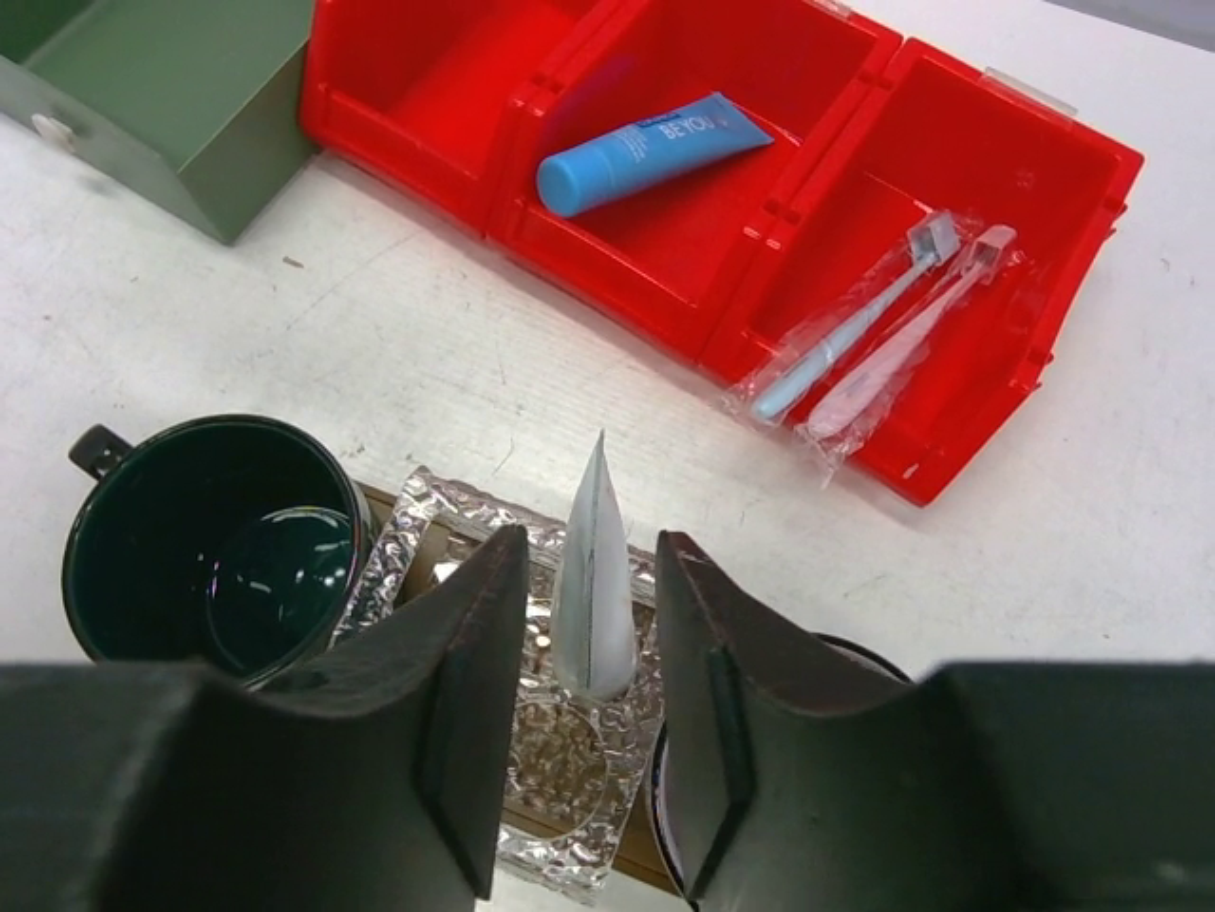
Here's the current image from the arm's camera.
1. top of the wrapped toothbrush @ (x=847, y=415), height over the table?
6.3 cm
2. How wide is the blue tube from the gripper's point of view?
2.9 cm
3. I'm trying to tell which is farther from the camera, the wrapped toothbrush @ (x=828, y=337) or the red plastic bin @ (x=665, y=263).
The red plastic bin
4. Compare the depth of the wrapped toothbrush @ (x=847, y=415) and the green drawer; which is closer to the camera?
The wrapped toothbrush
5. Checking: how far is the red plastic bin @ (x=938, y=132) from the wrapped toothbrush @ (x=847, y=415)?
16.0 cm
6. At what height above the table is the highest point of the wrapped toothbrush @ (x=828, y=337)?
6.8 cm
